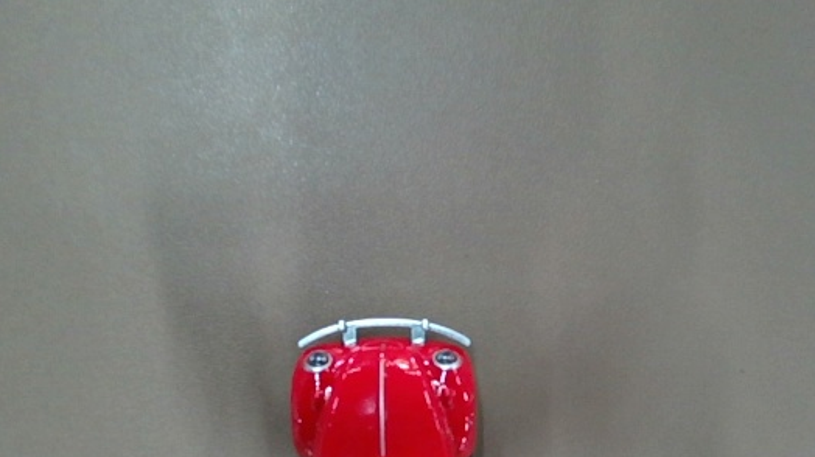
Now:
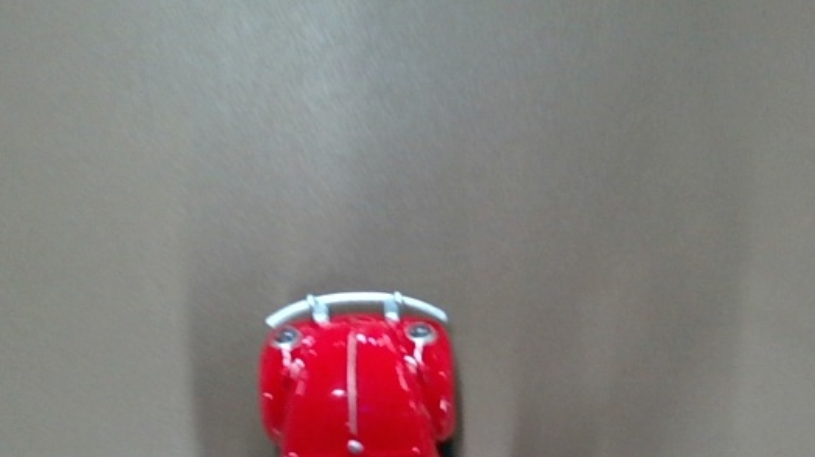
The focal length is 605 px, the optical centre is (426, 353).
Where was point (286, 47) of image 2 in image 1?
out of view
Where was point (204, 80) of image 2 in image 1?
out of view
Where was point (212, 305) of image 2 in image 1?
out of view
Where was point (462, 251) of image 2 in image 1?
out of view
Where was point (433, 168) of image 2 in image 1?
out of view
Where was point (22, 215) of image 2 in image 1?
out of view
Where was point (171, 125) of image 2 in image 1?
out of view
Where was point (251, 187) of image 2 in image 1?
out of view
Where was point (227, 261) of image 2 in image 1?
out of view
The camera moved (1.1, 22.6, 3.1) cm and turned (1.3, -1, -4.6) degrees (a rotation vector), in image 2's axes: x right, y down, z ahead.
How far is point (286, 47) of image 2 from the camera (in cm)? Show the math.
Match in image 1: out of view, so can't triangulate
Depth ≈ 14.7 cm
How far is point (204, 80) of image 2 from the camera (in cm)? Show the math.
Match in image 1: out of view, so can't triangulate
Depth ≈ 14.7 cm
